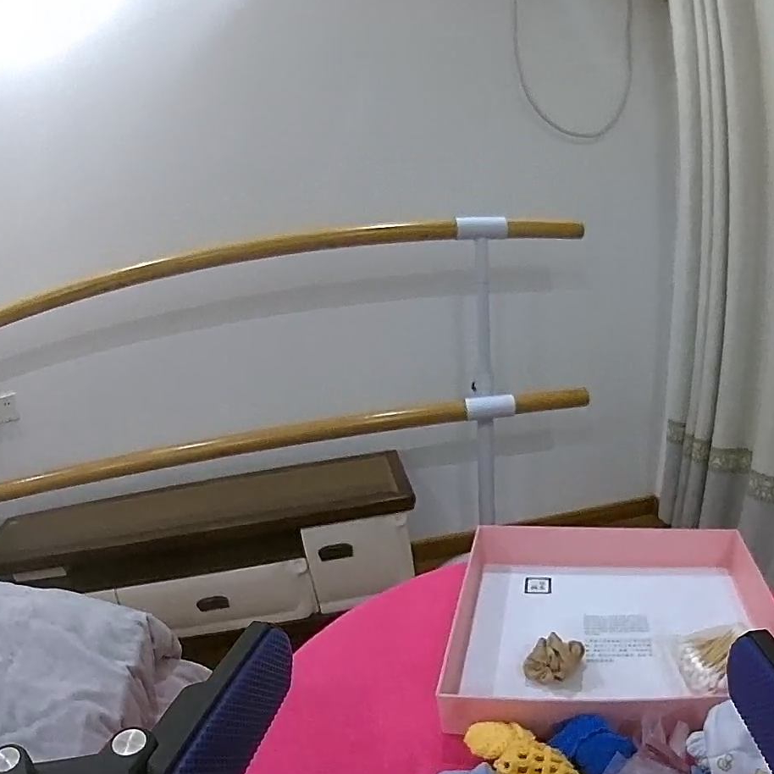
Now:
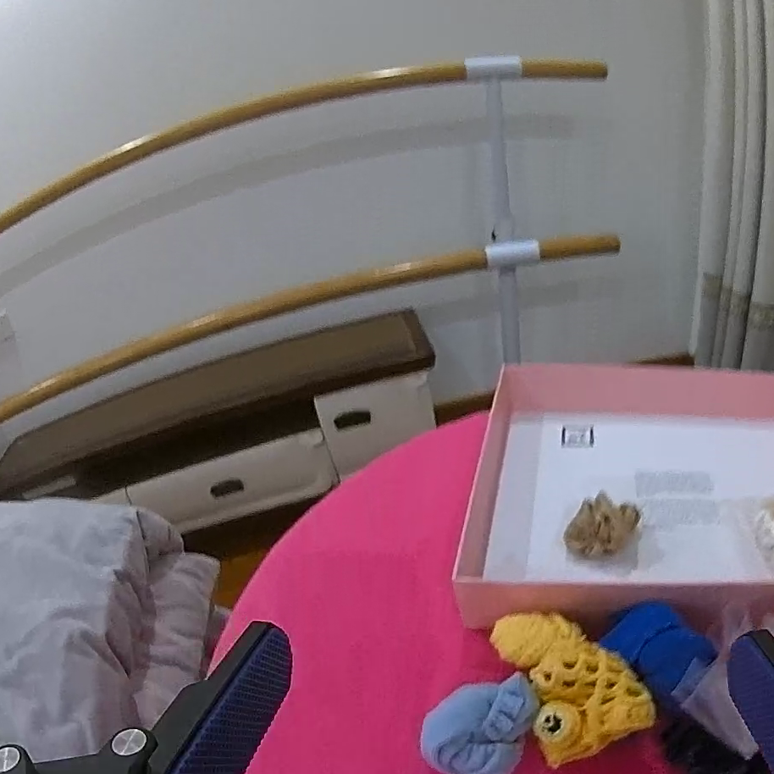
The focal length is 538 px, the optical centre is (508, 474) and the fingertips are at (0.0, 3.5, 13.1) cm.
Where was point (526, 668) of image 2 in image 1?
[491, 759]
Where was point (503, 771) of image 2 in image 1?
out of view
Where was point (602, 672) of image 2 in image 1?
[547, 762]
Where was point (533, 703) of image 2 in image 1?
out of view
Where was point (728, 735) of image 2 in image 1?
out of view
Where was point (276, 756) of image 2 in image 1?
out of view
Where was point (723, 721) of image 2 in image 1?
out of view
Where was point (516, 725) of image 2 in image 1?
out of view
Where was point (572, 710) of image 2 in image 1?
out of view
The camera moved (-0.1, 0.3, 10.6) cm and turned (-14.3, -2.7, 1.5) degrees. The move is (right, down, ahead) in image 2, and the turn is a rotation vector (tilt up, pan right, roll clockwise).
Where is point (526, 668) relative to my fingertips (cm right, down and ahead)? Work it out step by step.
In image 1: (491, 759)
Lens distortion: too large to triangulate
Estimated depth: about 32.4 cm
Right of the camera: about 1.2 cm
Down from the camera: about 12.2 cm
From the fingertips = (right, down, depth) - fingertips = (1.2, 12.2, 32.4) - (0.0, 3.5, 13.1) = (1.2, 8.7, 19.3) cm
Is that point where the fingertips would close? no
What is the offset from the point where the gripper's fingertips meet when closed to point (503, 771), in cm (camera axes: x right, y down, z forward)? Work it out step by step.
In image 1: out of view, so can't triangulate
Estimated depth: about 26.7 cm
Right of the camera: about -0.3 cm
Down from the camera: about 16.5 cm
From the fingertips = (right, down, depth) - fingertips = (-0.3, 16.5, 26.7) - (0.0, 3.5, 13.1) = (-0.3, 13.0, 13.6) cm
Is that point where the fingertips would close? no
